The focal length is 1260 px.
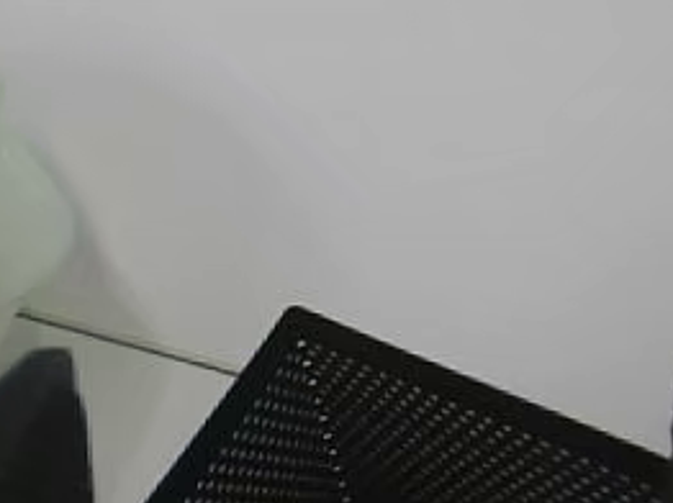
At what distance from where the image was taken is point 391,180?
0.376 metres

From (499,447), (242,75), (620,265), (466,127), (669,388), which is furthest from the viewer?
(242,75)

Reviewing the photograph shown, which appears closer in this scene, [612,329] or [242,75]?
[612,329]

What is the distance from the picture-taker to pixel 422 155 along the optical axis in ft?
1.249

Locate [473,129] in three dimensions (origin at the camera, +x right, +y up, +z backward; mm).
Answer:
(42, 37, -383)

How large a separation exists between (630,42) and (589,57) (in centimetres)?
1.5

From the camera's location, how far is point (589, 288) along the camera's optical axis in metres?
0.338

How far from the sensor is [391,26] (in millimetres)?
422

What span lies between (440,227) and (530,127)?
0.152ft

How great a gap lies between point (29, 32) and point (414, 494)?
27.6cm

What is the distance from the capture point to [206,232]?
0.376 meters

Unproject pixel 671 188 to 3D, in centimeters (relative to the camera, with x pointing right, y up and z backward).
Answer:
(9.5, 1.8, -35.4)

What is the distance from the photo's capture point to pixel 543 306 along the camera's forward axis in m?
0.337

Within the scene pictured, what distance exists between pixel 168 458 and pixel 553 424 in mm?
151

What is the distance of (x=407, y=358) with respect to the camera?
215 millimetres

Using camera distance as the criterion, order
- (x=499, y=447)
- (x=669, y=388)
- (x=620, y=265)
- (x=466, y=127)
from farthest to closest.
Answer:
1. (x=466, y=127)
2. (x=620, y=265)
3. (x=669, y=388)
4. (x=499, y=447)

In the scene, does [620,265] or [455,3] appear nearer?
[620,265]

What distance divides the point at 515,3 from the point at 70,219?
17.3 centimetres

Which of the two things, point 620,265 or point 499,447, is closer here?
point 499,447

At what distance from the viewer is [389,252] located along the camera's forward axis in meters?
0.359

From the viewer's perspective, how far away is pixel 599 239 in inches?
13.70

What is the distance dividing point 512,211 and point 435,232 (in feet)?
0.075

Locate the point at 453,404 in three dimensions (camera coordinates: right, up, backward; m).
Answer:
(0.020, -0.025, -0.215)
